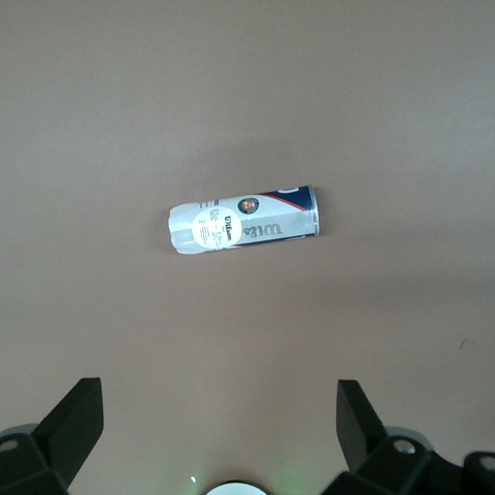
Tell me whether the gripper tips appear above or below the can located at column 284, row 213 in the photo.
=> The gripper tips appear below the can located at column 284, row 213 in the photo.
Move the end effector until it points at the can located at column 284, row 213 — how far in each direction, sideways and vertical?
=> Go 6.4 cm to the right and 8.0 cm up.
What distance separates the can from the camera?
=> Looks like 55.3 cm.
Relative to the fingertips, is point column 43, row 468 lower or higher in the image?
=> In the image, point column 43, row 468 appears lower than the fingertips.
